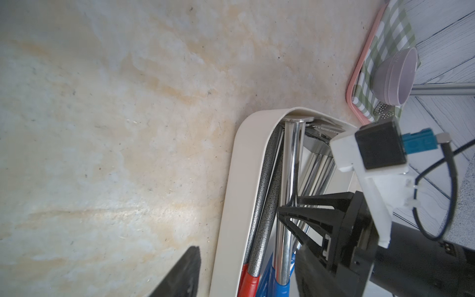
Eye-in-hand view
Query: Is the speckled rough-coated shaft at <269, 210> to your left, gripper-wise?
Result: No
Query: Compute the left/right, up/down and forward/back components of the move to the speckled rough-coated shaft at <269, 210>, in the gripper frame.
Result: 0.037 m right, then 0.070 m down, then 0.099 m forward
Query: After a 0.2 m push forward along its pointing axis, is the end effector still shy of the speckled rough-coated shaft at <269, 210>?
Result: No
